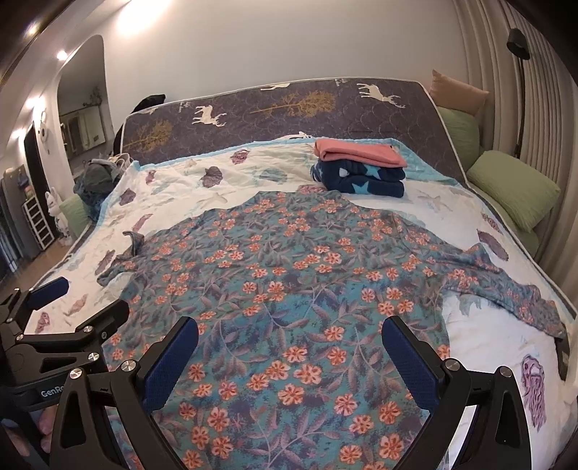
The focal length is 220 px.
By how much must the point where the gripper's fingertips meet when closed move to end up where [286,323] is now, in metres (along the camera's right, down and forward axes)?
(-0.006, 0.029, 0.079)

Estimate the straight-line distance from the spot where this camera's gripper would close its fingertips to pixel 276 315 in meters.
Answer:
0.084

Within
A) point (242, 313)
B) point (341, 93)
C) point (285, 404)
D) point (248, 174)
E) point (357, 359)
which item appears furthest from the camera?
point (341, 93)

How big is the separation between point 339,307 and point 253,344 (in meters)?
0.092

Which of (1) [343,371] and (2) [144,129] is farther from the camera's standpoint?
(2) [144,129]

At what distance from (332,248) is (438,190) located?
0.503 m

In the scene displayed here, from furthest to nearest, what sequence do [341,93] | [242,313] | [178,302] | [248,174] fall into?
[341,93]
[248,174]
[178,302]
[242,313]

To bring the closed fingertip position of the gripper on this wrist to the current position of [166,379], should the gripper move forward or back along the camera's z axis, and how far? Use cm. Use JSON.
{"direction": "back", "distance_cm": 5.9}

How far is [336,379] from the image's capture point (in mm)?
157

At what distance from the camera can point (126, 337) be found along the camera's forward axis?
0.199 meters

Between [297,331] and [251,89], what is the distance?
1354 mm

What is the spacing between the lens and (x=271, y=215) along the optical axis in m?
0.399

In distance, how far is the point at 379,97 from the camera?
0.894 metres

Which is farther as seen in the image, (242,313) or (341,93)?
(341,93)

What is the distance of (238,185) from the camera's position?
769mm

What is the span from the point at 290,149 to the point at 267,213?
53.9cm

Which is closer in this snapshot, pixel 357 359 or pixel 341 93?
pixel 357 359

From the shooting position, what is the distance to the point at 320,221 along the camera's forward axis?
14.39 inches

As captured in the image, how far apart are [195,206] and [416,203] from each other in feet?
1.728

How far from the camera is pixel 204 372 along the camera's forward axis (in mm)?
169

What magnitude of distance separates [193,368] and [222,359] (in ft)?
0.098

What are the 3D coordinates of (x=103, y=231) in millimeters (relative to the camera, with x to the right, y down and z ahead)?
(-860, -106, 747)

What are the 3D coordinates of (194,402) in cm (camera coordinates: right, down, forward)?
(-8.2, 12.5, 14.5)

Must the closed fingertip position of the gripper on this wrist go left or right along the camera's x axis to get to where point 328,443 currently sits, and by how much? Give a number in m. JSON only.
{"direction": "right", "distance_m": 0.026}

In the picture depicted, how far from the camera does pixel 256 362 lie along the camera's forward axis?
178mm

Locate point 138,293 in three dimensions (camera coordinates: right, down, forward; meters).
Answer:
(-0.218, 0.056, 0.262)

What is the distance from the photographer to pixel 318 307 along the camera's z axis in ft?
0.713
